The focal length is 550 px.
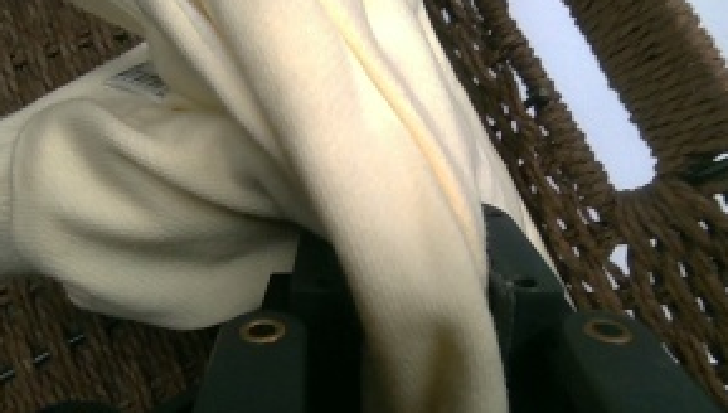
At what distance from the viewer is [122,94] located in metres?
0.10

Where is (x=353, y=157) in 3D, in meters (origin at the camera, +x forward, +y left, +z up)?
(0.077, 0.001, 0.007)

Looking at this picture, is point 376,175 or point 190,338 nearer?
point 376,175

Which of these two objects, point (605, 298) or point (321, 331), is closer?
point (321, 331)

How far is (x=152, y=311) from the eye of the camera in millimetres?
103

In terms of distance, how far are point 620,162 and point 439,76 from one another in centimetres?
20.3

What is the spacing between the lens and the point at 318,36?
0.259 ft

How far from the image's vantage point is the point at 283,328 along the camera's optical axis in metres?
0.07

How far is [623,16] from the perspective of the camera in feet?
0.50

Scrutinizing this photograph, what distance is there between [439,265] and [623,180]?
0.22 meters

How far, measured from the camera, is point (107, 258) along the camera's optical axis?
0.10 m

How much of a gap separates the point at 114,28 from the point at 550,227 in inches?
6.86

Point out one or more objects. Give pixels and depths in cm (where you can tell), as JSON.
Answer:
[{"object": "handle cut-out", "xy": [593, 64]}, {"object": "white ribbed cuff", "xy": [3, 207], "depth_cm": 9.4}]

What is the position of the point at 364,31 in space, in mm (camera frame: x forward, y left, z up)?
(87, 0, 28)

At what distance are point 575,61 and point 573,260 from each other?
0.430 ft

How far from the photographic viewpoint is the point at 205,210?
9.3 cm

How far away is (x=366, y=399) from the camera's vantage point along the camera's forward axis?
3.24 inches
